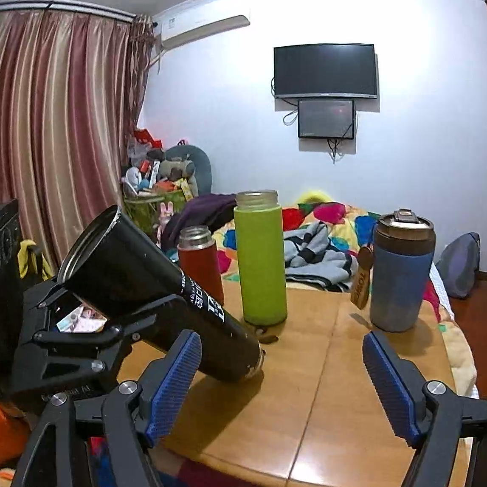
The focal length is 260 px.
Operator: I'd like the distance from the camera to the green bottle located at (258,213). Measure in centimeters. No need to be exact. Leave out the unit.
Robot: 31
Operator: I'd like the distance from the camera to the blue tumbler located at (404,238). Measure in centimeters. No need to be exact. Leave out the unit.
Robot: 27
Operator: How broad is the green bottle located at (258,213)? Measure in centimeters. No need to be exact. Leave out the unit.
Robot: 6
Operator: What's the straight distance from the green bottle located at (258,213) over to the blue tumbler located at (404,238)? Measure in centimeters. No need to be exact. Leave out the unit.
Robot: 17
